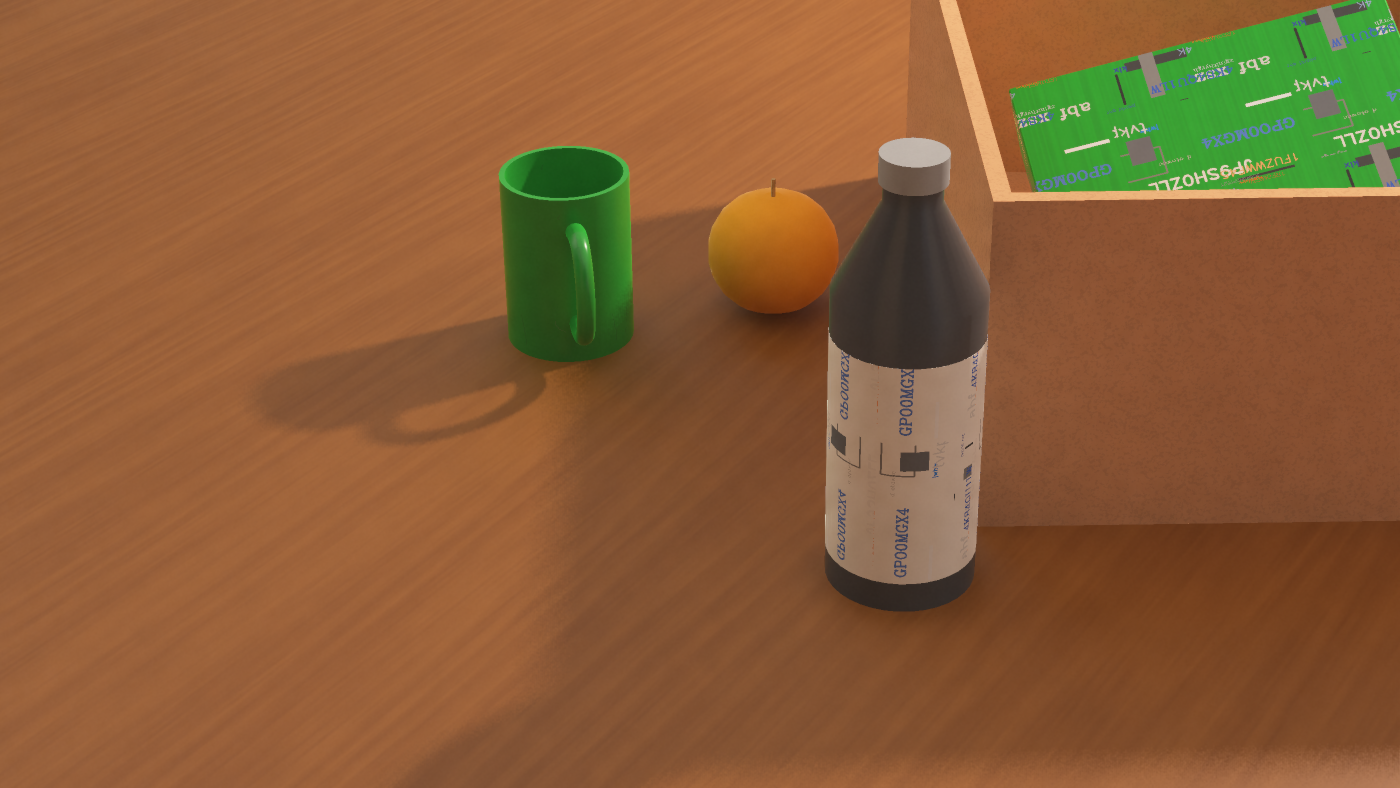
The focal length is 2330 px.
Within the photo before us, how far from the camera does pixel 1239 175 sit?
1185 mm

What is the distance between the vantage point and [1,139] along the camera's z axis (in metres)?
1.509

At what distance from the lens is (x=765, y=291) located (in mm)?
1256

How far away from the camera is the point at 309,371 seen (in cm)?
124.0

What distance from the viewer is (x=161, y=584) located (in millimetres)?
1070

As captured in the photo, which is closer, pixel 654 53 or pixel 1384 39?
pixel 1384 39

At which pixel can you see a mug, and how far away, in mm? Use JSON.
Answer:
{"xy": [567, 252], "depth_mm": 1213}

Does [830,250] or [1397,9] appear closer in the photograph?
[830,250]

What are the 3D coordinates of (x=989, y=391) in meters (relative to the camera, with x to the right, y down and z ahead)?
(0.132, -0.001, 1.066)

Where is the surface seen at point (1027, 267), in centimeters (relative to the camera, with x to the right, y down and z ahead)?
(14.5, -5.6, 103.4)

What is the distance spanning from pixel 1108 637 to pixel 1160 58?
35.8 centimetres

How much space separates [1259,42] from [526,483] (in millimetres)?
450

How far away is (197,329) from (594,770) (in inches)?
17.61

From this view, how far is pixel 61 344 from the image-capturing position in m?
1.269

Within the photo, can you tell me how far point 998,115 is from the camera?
1420 mm

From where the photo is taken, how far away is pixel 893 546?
3.369 feet

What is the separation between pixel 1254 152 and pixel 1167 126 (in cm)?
4.8

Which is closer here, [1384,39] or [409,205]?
[1384,39]
